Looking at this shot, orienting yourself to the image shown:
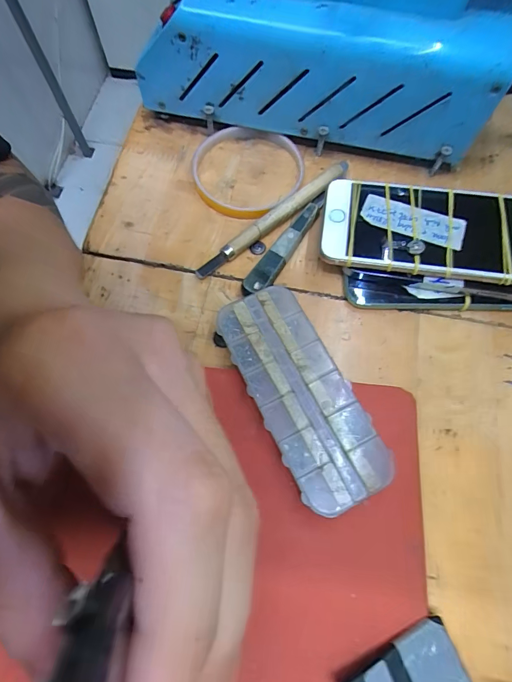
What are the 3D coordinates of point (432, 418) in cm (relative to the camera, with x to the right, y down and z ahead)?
(10.2, 4.5, 21.8)

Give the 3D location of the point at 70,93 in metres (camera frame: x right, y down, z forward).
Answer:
(-0.751, -1.000, 1.518)

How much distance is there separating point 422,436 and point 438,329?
0.230 feet

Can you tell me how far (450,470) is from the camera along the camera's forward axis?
20.7 centimetres

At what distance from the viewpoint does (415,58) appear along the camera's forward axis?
0.698 feet

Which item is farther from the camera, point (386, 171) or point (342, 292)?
point (386, 171)

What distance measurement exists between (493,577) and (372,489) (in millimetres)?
77

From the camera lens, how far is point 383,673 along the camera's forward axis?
16.1 centimetres

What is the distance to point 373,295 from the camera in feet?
0.818

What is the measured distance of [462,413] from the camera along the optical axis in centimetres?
21.9

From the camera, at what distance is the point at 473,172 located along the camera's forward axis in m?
0.285

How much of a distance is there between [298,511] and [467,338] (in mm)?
150

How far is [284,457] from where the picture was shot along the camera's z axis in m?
0.192

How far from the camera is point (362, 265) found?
0.756 feet

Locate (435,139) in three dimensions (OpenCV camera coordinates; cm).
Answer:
(12.2, -13.8, 25.6)

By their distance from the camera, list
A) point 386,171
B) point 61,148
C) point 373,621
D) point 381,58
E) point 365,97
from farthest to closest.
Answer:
point 61,148, point 386,171, point 365,97, point 381,58, point 373,621

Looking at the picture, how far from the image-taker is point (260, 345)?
0.212 metres

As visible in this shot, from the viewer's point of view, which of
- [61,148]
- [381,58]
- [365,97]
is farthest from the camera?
[61,148]

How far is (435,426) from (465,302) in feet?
0.268

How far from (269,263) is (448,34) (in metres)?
0.155

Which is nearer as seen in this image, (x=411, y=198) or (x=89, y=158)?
(x=411, y=198)
